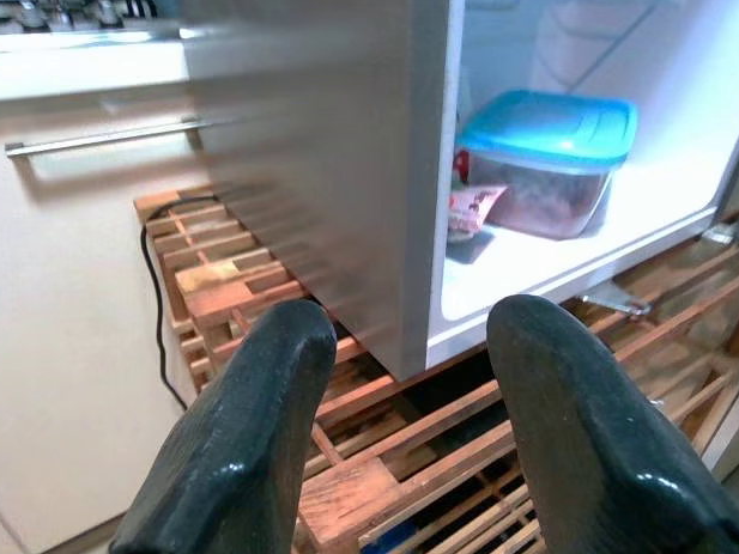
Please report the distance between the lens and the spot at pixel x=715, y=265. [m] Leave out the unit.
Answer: 0.427
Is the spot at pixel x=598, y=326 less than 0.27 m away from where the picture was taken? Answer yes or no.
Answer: No.
